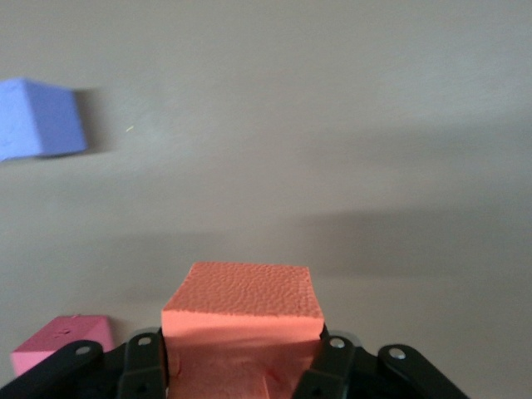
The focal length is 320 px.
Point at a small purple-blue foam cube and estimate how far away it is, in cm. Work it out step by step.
Location: (39, 118)
Endpoints: (37, 82), (43, 155)
Span in pixels = sqrt((43 - 37)^2 + (155 - 82)^2) = 73 px
Physical span ≈ 6.1 cm
Depth = focal length * physical span / span in pixels = 320 * 6.1 / 73 = 26.7 cm
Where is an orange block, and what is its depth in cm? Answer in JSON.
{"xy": [243, 323], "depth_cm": 11.3}
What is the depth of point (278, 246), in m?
0.324
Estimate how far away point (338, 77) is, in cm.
28.7
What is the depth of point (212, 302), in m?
0.121
